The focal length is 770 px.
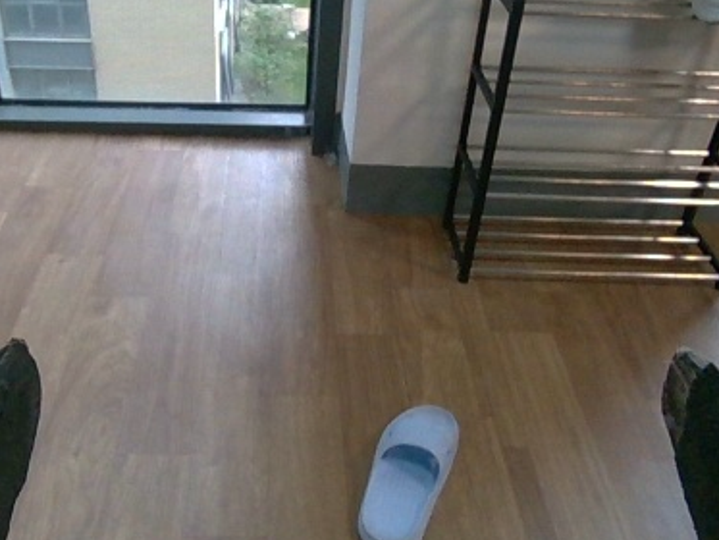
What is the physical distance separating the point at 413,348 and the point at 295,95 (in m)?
0.876

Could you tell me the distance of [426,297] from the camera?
1237 millimetres

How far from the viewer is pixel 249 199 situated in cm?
145.2

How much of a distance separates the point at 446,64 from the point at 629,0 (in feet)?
0.946

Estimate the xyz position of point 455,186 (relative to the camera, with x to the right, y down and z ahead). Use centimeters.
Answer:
(16.9, -15.2, 139.3)

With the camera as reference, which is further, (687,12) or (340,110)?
(340,110)

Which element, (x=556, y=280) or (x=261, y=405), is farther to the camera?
(x=556, y=280)

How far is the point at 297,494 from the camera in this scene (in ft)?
3.050

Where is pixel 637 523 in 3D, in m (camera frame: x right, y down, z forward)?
(0.315, 0.288, 0.943)

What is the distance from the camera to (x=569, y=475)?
3.243 ft

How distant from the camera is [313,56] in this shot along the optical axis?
1642 millimetres

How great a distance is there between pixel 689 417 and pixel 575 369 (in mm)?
1070

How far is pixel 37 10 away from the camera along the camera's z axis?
5.403 feet

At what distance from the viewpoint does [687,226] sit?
1.448m

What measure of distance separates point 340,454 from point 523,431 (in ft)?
0.790

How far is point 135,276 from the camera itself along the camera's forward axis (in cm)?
122.9

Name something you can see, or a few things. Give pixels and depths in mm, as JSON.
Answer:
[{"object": "wood floor", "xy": [143, 294], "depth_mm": 1193}]

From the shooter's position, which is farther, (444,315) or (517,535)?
(444,315)
